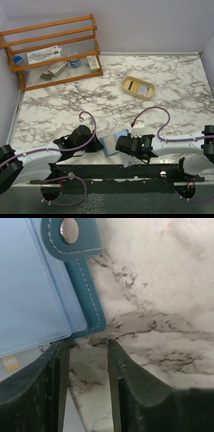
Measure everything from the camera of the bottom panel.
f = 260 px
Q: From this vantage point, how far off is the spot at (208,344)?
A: 15 centimetres.
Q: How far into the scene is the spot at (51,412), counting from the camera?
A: 9 centimetres.
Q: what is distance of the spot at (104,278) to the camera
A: 14 centimetres.
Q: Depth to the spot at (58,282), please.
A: 13 centimetres.
